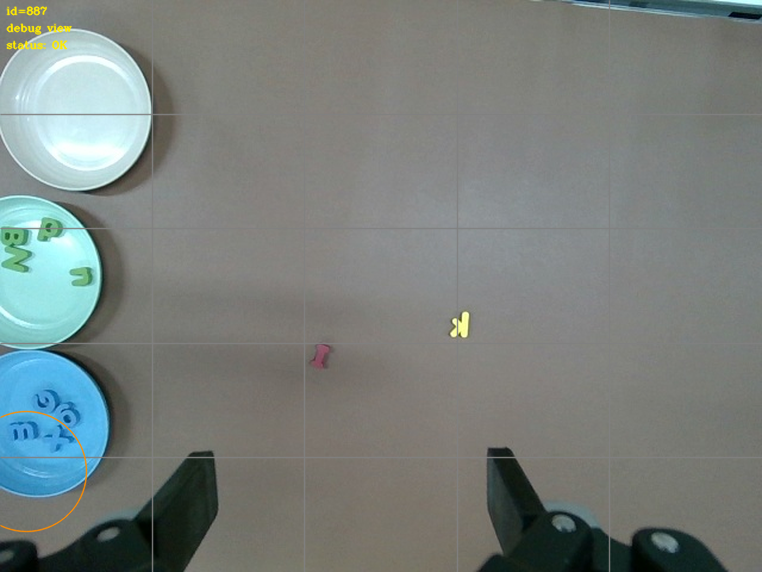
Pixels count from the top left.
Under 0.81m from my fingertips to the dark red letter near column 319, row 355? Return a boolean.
true

